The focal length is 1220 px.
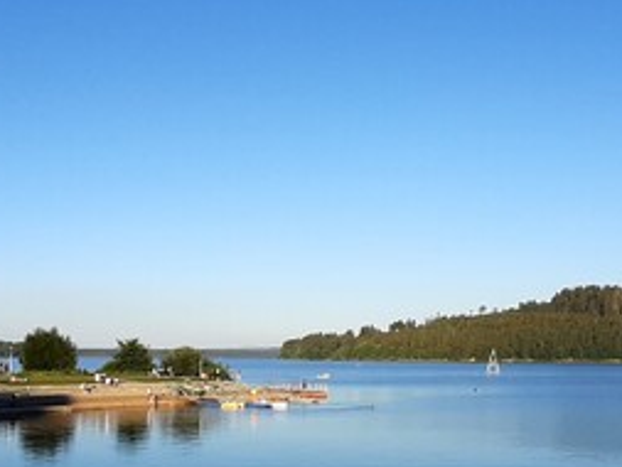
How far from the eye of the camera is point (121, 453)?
1828 inches

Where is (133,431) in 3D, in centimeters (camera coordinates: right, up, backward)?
(-857, -962, -5869)

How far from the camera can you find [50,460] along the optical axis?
141 ft

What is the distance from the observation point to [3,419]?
64.3 m

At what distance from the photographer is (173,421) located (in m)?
68.2

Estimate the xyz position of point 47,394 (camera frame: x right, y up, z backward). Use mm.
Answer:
(-16609, -10230, -76928)

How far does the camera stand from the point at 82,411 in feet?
239

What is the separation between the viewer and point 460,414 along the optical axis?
76593mm

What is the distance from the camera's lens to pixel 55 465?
136 ft

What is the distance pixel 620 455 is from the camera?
45.6 metres

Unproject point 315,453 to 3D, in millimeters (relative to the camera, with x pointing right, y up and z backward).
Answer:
(196, -8733, -47689)

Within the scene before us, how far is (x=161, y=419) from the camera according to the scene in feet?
230
